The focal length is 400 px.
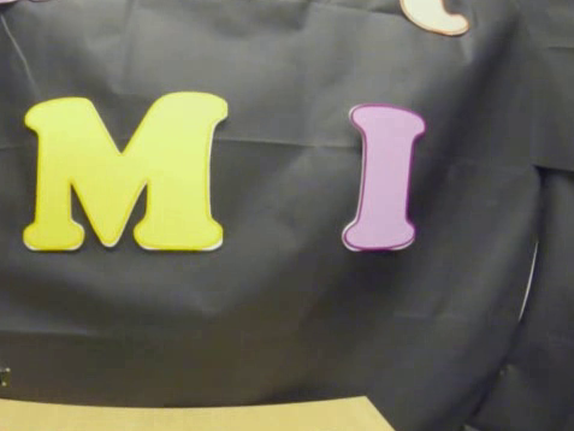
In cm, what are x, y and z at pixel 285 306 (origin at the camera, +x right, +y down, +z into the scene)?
(-0.1, 18.6, 68.7)

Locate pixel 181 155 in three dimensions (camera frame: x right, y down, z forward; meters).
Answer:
(-0.179, -0.122, 0.651)

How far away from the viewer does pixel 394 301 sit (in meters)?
0.74

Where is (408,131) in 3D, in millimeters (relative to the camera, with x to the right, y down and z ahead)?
(242, -197, 737)

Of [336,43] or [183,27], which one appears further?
[336,43]

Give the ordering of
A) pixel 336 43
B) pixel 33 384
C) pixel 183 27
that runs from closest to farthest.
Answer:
pixel 33 384 → pixel 183 27 → pixel 336 43

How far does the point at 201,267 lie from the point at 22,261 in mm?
327

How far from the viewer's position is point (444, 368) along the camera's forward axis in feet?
2.55

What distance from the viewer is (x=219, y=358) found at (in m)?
0.66

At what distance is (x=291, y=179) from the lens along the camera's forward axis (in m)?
0.69

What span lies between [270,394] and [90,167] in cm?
60.3

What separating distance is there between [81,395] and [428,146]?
895 mm

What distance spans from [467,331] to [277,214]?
0.53 metres

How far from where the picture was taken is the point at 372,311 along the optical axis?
73.4 cm

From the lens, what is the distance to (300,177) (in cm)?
69.6

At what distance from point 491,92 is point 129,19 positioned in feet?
2.67

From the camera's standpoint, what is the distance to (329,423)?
0.64 metres

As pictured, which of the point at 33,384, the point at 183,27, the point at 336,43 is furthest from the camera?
the point at 336,43

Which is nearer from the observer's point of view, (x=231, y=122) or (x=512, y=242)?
(x=231, y=122)

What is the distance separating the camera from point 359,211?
710 millimetres

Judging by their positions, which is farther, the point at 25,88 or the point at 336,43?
the point at 336,43

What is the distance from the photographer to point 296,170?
27.44 inches

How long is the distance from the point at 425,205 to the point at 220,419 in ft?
2.04
